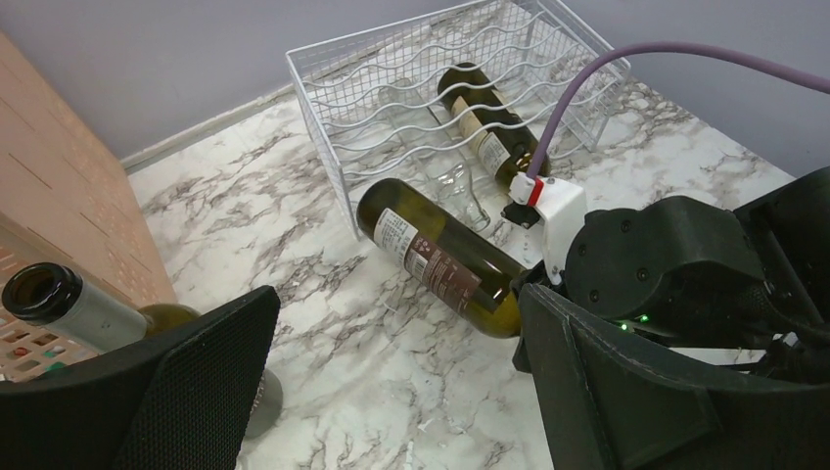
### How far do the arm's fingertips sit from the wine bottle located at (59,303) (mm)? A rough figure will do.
roughly 169 mm

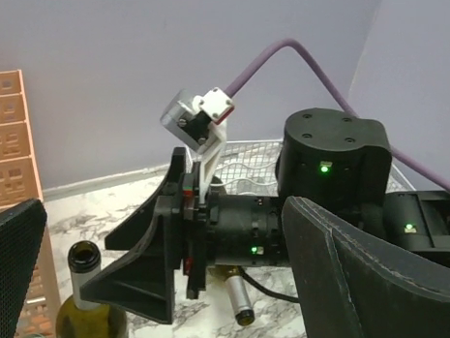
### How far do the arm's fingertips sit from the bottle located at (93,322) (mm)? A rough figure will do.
roughly 302 mm

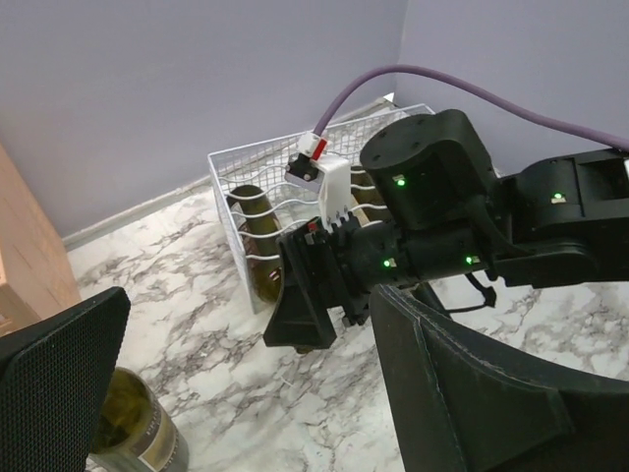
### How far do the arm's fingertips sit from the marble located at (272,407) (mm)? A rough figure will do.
roughly 431 mm

